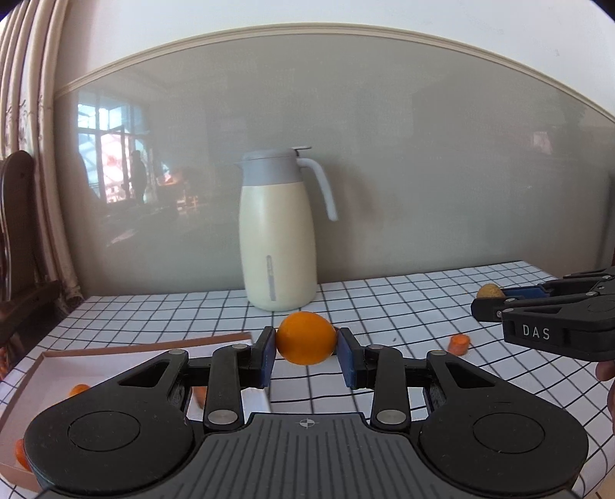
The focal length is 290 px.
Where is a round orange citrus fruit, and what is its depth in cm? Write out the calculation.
Location: (306, 338)
Edge pixels: (293, 363), (318, 314)
Apparent size = √((318 − 293)² + (363 − 314)²) = 55 px
Real size ≈ 2.8 cm
Depth = focal length × real size ÷ apparent size = 290 × 2.8 ÷ 55 = 14.8 cm
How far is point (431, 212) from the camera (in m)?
0.609
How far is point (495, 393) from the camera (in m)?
0.062
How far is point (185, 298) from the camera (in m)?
0.558
